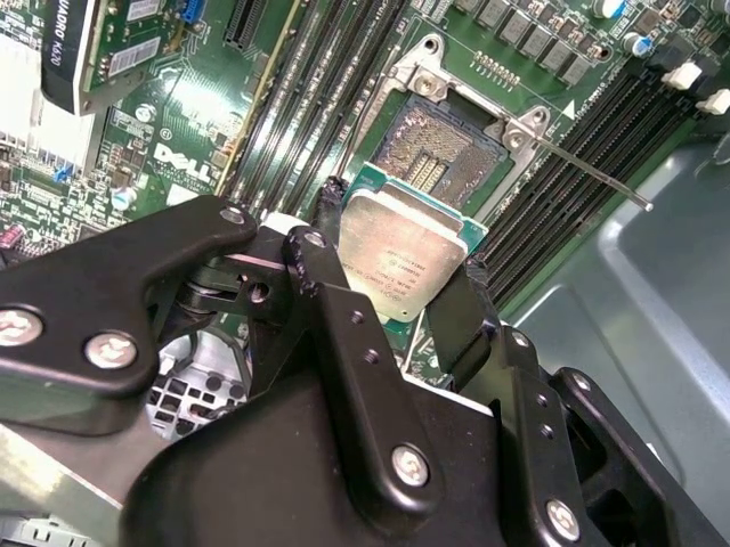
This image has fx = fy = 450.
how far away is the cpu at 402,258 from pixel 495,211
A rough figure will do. 9 cm
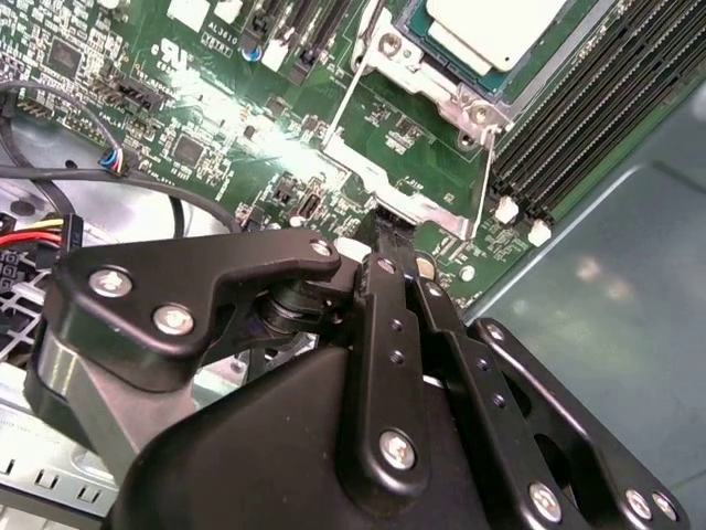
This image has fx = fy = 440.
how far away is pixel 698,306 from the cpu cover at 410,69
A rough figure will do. 13 cm
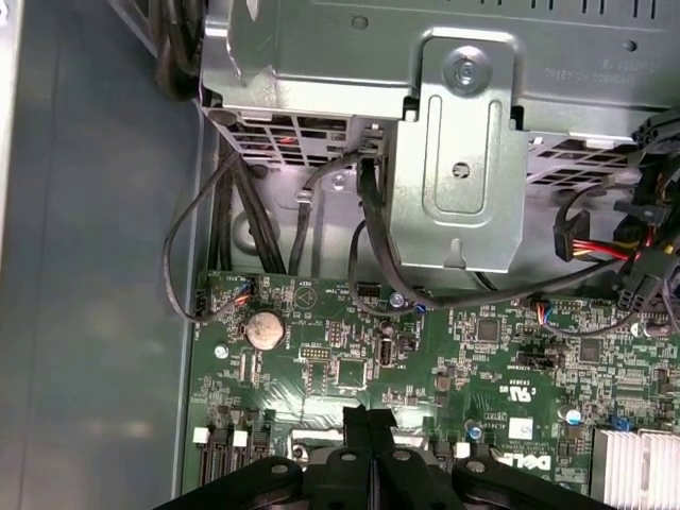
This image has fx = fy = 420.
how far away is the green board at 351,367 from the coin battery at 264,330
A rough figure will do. 5 cm
